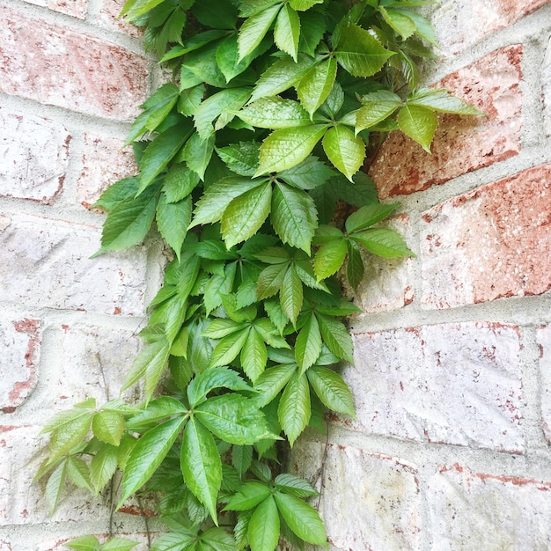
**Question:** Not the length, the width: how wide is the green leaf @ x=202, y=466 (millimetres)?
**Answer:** 37

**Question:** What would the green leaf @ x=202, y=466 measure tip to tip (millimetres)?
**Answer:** 100

